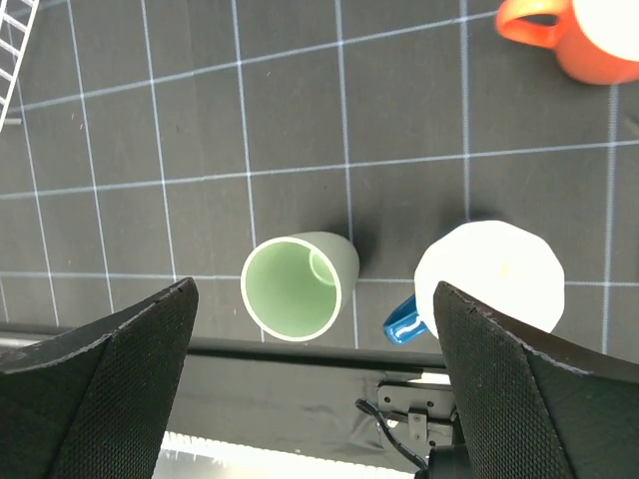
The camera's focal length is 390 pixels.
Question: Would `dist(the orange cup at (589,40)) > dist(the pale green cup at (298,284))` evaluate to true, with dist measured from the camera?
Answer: no

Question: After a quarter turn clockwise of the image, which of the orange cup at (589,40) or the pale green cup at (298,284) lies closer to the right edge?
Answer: the orange cup

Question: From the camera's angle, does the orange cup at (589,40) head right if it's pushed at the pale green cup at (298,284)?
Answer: no

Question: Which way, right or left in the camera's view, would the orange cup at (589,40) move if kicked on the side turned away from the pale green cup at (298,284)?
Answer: left

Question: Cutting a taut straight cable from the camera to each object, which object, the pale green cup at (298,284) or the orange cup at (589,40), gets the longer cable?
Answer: the pale green cup

